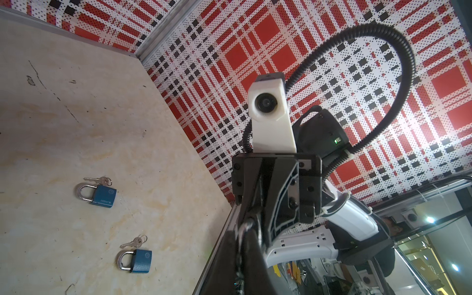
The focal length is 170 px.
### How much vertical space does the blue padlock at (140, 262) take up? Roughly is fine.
15 mm.

